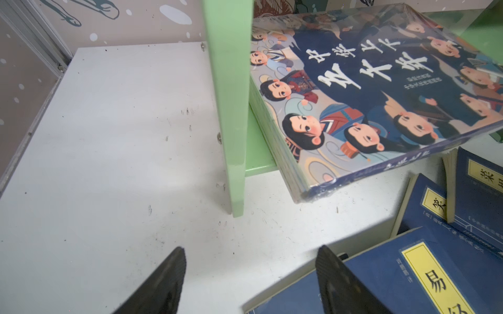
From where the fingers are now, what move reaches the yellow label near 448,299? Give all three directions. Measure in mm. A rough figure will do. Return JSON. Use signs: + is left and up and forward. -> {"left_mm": -198, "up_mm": -113, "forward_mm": 33}
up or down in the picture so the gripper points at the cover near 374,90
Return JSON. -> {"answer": "up"}
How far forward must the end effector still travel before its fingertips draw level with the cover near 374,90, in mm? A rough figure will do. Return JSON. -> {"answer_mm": 80}
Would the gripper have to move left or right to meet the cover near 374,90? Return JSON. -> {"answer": "right"}
